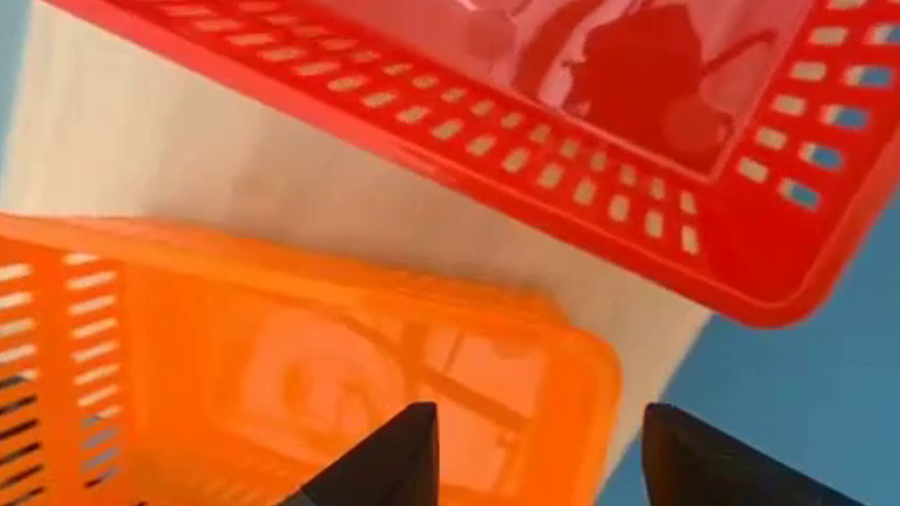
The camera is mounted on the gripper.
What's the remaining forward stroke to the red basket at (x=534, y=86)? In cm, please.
It's 7.7 cm.
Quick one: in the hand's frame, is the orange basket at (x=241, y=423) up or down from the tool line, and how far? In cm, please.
Shift 4.4 cm down.
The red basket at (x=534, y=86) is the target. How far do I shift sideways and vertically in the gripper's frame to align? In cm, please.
Shift 0.3 cm right and 5.4 cm up.
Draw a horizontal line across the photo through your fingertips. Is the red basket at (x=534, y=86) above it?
Yes.
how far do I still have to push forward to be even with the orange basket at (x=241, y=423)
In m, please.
0.089 m more.
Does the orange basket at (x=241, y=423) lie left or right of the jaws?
From what I can see, left.
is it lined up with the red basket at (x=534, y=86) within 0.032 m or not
No.
